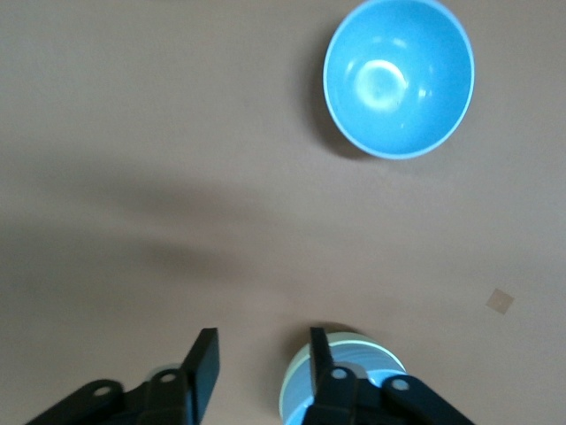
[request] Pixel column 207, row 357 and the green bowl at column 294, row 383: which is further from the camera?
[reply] It's the green bowl at column 294, row 383.
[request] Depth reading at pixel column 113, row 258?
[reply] Close to 0.349 metres.
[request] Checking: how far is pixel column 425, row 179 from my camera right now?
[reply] About 0.363 metres.
